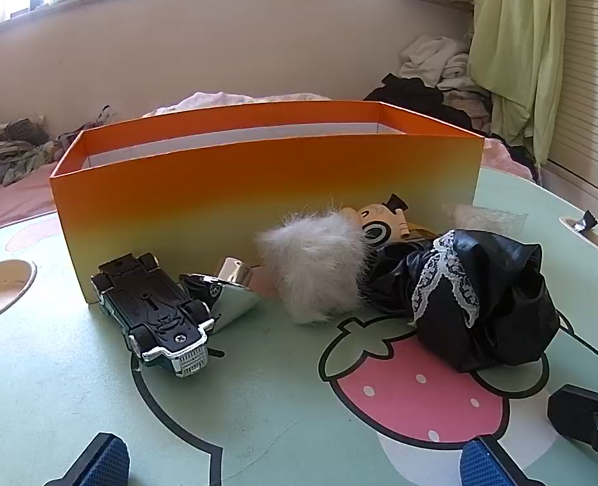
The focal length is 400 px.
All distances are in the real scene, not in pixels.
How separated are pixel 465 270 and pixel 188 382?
107 millimetres

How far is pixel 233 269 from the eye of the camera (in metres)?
0.16

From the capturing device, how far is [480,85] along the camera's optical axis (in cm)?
115.4

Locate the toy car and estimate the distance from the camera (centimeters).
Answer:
[157, 307], 13.6 centimeters

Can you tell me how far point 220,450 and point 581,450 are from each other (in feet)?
0.42

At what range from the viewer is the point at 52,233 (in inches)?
10.17

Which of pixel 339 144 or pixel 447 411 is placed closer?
pixel 447 411

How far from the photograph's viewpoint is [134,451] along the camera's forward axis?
0.10 metres

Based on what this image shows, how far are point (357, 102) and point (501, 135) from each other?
108.5 centimetres

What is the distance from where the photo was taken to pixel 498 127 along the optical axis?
3.858ft

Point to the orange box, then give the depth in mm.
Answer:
(263, 185), 183 mm

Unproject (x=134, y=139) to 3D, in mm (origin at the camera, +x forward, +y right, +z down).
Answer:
(262, -117, -79)

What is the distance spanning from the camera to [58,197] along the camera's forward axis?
148 mm

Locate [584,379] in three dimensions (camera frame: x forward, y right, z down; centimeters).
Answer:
(13.2, 12.6, 5.2)

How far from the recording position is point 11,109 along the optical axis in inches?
44.47

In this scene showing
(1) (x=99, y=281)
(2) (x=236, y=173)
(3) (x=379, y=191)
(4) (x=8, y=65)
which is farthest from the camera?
(4) (x=8, y=65)

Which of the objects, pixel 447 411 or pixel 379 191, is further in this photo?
pixel 379 191

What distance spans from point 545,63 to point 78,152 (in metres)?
1.18

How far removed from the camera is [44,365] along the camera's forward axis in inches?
5.39
